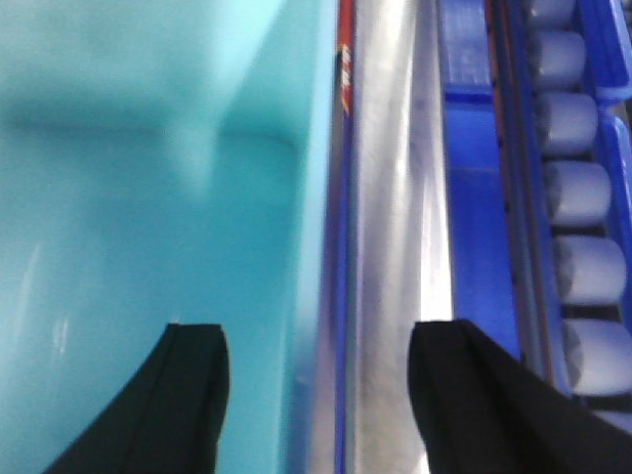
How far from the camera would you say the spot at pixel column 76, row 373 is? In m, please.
0.201 metres
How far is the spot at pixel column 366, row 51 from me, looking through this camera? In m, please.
0.238 metres
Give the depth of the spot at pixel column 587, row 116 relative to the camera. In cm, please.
25.0 centimetres
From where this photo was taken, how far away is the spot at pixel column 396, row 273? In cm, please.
20.9 centimetres
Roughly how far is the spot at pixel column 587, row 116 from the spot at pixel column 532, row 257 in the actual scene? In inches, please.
2.9 inches
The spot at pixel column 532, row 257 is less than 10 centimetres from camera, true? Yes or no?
no
